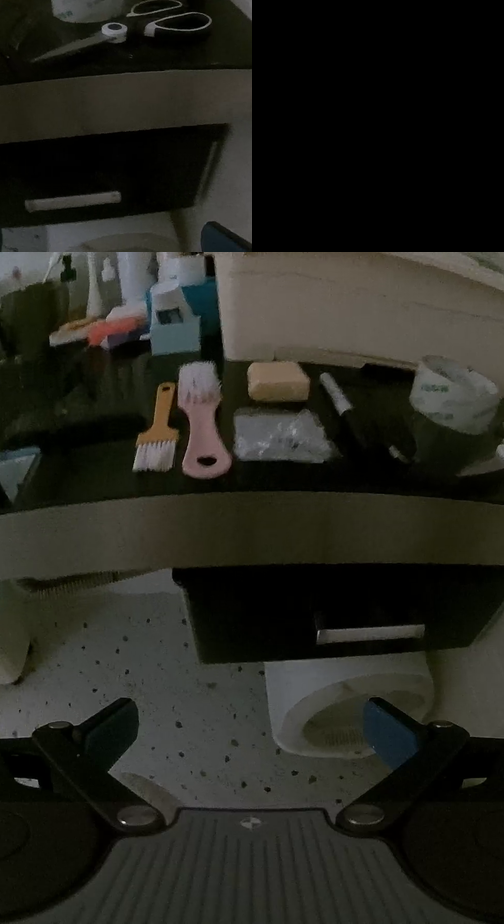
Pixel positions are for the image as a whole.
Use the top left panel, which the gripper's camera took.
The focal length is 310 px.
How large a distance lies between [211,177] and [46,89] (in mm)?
368

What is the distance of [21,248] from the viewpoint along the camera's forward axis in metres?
0.866

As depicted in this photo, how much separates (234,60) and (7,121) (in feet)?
0.700

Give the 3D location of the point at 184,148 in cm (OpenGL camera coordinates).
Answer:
(8.5, -3.1, -43.9)

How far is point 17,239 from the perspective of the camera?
2.917 ft

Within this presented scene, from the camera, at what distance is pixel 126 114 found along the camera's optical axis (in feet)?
0.920

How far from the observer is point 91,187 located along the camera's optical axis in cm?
45.5

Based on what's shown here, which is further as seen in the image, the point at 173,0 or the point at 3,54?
the point at 173,0

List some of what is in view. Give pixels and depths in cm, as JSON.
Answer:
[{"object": "scissors", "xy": [146, 27], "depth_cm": 28.1}]

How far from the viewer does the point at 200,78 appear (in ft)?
0.874

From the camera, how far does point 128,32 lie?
278mm

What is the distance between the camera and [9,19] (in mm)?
316

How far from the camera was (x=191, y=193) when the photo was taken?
1.735 ft

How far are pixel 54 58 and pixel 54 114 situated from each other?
0.163 feet

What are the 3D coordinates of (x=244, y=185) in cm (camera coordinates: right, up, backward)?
(16.7, -8.1, -40.6)

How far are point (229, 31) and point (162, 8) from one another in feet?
0.252
